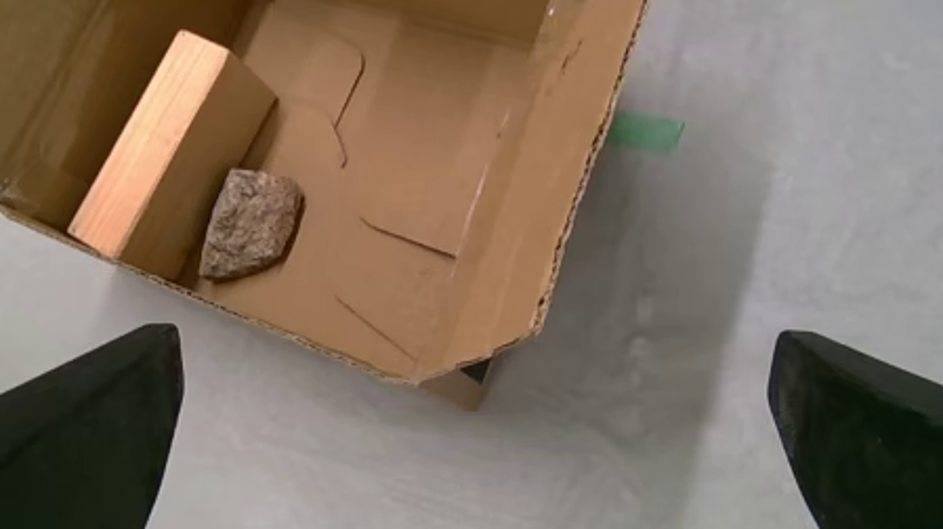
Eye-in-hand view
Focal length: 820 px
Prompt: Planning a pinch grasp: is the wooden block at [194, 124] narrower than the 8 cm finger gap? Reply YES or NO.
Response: YES

